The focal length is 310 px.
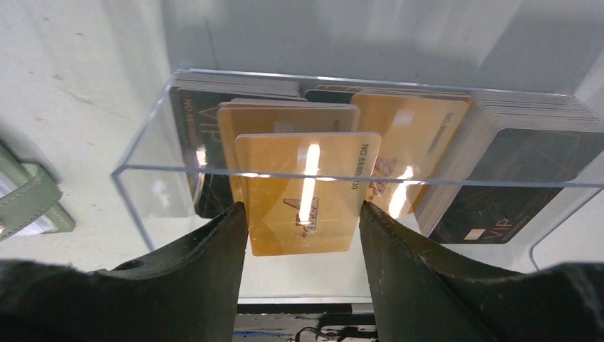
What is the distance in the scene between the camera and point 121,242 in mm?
229

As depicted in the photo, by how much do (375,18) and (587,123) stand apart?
10.3 centimetres

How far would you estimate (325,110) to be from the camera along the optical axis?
12.4 cm

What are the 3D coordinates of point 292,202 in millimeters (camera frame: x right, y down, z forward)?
(-5, 14, 138)

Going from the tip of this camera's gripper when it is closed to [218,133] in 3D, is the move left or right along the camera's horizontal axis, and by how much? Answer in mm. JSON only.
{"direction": "left", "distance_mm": 38}

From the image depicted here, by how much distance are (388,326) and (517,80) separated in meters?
0.128

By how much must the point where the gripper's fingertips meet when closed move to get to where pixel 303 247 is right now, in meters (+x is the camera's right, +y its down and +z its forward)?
(0.000, 0.023, 0.015)

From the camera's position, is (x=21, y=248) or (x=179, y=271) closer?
(x=179, y=271)

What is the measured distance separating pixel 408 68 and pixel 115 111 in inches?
5.49

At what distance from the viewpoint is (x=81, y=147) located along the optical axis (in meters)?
0.162

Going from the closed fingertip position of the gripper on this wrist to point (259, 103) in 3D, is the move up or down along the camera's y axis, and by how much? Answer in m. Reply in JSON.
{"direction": "up", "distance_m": 0.044}

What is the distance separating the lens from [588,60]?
0.138 m

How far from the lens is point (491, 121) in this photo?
0.128 metres

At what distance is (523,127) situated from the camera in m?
0.125

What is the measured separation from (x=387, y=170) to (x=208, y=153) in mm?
93

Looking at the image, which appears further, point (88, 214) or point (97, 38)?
point (88, 214)

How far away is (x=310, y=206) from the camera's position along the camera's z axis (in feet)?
0.462

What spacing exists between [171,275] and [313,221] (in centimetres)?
9.1

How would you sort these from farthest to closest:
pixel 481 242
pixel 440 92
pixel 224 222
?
1. pixel 481 242
2. pixel 440 92
3. pixel 224 222

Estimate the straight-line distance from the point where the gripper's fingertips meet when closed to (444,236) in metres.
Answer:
0.090

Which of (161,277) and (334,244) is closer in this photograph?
(161,277)

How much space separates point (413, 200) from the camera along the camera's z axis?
18.5 cm

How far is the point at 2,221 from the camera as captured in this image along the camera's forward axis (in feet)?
0.506

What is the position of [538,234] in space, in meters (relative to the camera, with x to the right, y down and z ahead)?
(0.186, 0.050, 0.242)

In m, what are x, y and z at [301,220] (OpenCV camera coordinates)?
(-0.001, 0.023, 0.148)

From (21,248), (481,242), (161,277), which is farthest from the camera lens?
(21,248)

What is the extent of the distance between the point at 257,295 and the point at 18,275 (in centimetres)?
29.6
